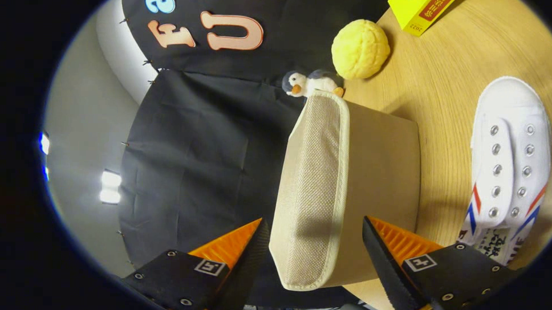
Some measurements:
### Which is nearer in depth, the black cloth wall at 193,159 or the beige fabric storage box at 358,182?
beige fabric storage box

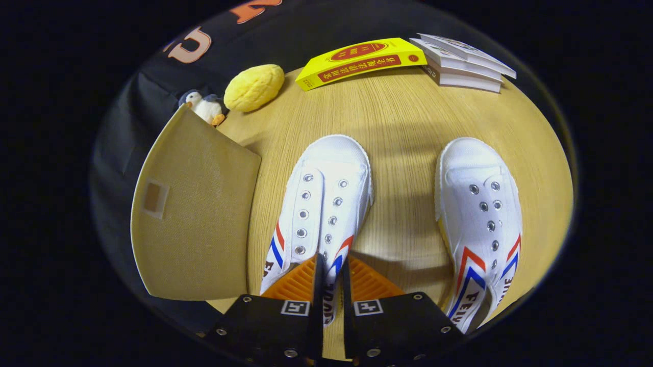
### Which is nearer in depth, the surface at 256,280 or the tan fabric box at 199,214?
tan fabric box at 199,214

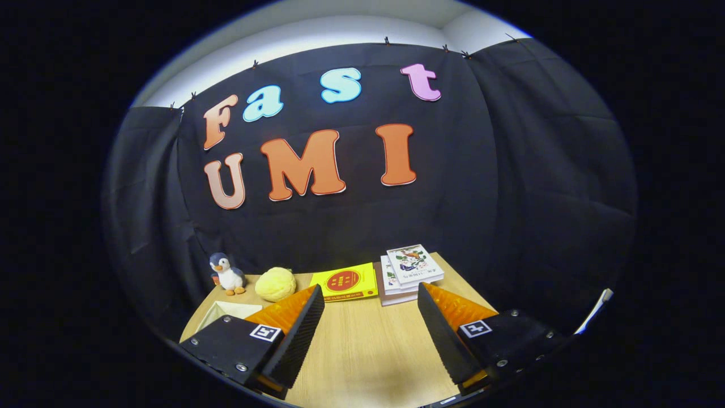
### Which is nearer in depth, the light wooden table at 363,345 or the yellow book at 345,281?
light wooden table

